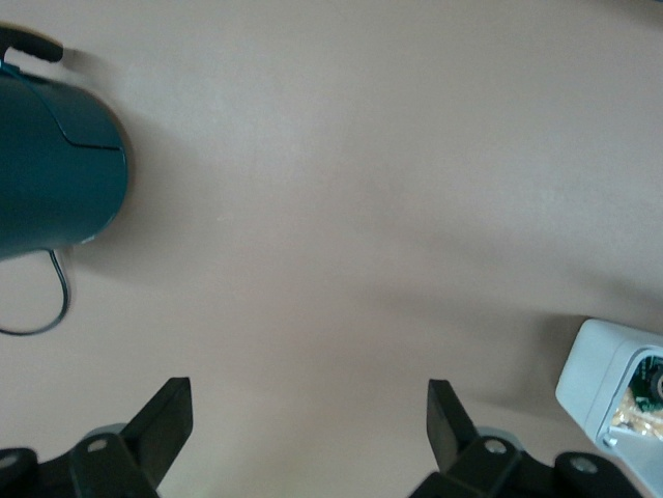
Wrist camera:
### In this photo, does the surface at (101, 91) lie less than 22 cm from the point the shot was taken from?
No

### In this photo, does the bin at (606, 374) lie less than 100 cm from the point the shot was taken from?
Yes

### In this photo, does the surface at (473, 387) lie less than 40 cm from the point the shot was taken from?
No

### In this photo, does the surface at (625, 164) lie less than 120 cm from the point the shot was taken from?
Yes

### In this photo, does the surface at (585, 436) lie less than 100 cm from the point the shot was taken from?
Yes

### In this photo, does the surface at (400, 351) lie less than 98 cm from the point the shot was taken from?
Yes

